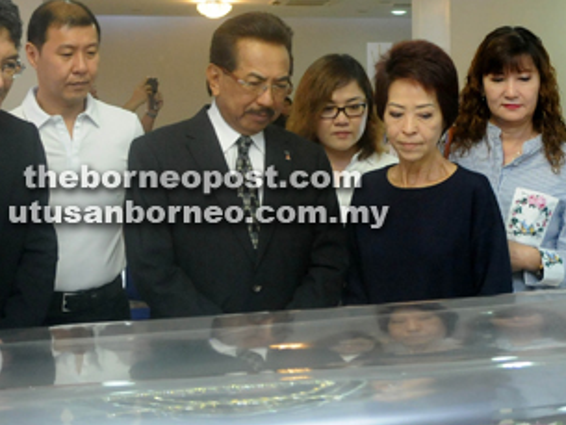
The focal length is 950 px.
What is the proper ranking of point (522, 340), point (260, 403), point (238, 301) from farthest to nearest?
point (238, 301), point (522, 340), point (260, 403)

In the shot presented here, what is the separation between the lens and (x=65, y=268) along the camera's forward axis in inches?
91.2

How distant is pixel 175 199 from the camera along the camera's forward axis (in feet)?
7.08

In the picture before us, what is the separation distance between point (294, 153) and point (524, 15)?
8045mm

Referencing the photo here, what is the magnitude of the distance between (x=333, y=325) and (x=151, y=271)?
1.00 m

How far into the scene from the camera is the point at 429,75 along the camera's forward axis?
216 centimetres

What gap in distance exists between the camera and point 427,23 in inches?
398

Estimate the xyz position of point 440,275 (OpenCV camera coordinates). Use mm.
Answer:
(347, 139, 2148)

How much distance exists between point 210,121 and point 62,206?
0.42 meters

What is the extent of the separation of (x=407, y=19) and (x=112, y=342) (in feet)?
46.9

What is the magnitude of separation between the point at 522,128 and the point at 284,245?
30.7 inches

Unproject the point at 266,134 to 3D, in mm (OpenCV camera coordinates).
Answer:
(-41, -185, 2267)

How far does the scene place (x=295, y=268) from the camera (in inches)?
86.9

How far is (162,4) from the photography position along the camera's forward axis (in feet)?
40.9

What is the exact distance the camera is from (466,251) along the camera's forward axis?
2163 millimetres

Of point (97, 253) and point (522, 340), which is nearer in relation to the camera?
point (522, 340)

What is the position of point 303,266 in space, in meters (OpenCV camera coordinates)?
(0.05, 0.13, 2.23)

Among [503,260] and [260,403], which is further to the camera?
[503,260]

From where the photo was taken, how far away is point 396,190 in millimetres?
2229

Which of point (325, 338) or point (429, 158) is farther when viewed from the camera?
point (429, 158)

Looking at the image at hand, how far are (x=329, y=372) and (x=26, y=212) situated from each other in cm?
133

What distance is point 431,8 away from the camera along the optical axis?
9.94 meters

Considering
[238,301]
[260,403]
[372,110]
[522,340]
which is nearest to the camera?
[260,403]
